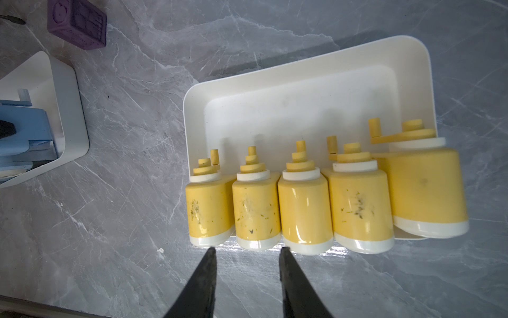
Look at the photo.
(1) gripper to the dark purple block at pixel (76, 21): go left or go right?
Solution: Left
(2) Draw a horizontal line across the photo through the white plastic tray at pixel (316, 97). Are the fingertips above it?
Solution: No
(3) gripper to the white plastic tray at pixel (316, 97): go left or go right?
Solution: Right
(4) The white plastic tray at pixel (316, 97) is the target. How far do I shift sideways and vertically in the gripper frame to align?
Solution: 0.086 meters to the right, 0.047 meters up
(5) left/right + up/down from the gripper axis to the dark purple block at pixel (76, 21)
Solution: 0.284 meters to the left, 0.140 meters up
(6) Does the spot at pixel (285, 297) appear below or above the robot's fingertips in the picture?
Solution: Below
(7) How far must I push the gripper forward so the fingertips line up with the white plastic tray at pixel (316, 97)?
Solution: 0.176 meters
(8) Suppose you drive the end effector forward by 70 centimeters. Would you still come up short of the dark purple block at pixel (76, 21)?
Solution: No
